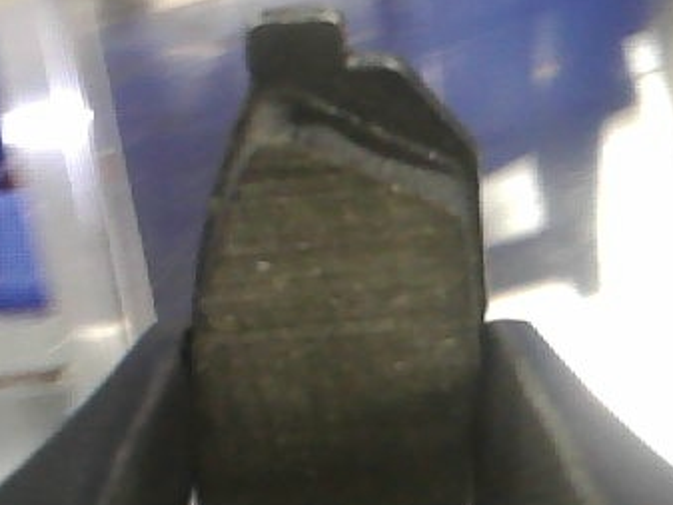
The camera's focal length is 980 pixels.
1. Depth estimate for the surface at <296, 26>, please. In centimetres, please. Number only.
10.4
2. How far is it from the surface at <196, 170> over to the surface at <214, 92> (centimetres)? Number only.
6.8
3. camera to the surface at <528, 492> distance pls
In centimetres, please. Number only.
9.5
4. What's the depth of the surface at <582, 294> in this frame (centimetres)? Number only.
44.7
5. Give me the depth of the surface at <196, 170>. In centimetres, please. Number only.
49.6
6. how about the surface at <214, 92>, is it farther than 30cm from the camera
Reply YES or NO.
YES
